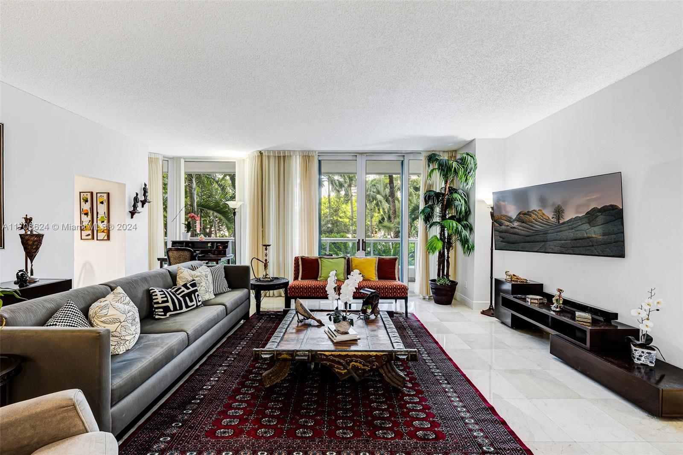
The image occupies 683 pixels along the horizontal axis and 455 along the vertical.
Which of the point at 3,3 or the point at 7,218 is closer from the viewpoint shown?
the point at 3,3

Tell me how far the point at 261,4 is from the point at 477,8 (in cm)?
130

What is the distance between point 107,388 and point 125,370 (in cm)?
25

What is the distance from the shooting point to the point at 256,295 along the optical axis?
5.04 metres

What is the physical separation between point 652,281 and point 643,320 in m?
0.41

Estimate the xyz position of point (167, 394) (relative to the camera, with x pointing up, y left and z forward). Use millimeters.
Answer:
(-1237, 1292, 2664)

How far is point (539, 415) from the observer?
2391 millimetres

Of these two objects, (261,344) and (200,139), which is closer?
(261,344)

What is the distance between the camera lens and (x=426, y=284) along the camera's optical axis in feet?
20.9

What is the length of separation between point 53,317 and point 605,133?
465 cm

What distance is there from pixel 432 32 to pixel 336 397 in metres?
2.67

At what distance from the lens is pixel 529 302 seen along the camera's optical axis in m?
3.99

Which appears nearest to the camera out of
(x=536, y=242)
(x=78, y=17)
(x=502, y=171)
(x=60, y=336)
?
(x=60, y=336)

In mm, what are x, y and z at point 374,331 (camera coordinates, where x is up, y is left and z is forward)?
(-899, -282, 3102)

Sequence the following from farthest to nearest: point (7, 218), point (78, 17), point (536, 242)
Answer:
1. point (536, 242)
2. point (7, 218)
3. point (78, 17)

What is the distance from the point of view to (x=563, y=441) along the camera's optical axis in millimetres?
2102

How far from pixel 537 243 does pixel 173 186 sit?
6.23m

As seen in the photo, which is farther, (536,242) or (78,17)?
(536,242)

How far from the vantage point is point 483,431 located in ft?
7.20

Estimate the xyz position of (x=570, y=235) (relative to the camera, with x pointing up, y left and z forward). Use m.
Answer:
(-0.08, -2.34, 3.67)

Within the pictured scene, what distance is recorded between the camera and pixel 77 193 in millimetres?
5516

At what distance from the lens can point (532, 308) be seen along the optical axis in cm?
403

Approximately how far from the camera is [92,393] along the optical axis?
1839 mm
